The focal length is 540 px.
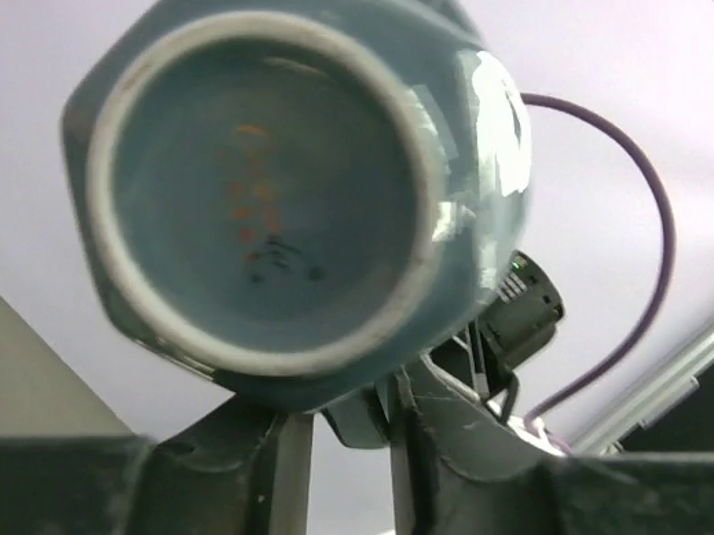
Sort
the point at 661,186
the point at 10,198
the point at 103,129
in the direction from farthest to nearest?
the point at 661,186
the point at 10,198
the point at 103,129

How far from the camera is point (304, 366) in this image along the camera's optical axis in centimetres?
8.0

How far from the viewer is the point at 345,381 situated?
0.281 feet

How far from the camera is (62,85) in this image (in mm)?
675

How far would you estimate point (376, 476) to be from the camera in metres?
0.768

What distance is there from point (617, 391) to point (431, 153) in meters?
0.809

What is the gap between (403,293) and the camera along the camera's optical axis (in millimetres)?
80

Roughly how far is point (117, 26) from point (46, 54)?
9.8 cm

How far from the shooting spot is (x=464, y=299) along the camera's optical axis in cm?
8.4

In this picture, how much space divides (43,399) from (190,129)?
0.596 m

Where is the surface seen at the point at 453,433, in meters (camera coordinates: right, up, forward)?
(0.014, -0.024, 0.079)

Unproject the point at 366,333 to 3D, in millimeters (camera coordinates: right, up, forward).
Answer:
(1, -10, 81)

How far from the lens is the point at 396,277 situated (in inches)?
3.18

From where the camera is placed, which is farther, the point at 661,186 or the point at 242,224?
the point at 661,186

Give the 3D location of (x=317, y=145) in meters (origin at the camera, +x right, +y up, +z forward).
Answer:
(-0.006, 0.019, 0.082)

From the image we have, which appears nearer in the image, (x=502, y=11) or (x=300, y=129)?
(x=300, y=129)

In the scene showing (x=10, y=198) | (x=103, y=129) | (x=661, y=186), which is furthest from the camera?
(x=661, y=186)

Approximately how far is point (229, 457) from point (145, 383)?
71.9cm

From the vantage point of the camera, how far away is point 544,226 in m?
0.736

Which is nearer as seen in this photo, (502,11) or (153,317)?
(153,317)

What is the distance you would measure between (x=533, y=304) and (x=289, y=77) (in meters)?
0.262

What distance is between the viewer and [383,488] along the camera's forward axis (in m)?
0.771

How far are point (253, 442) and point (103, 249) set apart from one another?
3.6 cm
